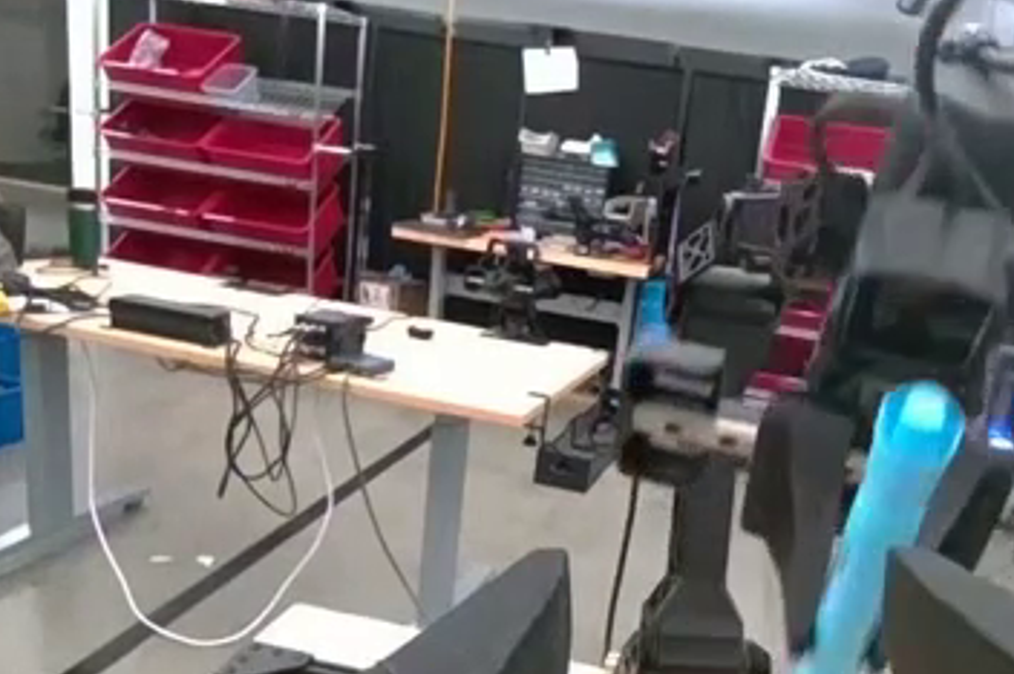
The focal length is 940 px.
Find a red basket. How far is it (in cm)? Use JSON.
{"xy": [203, 50], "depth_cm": 467.3}
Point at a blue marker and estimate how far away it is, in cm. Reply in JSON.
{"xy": [926, 439], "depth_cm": 24.8}
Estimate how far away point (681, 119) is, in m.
4.707
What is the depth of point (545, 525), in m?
3.269
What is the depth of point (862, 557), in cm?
25.6
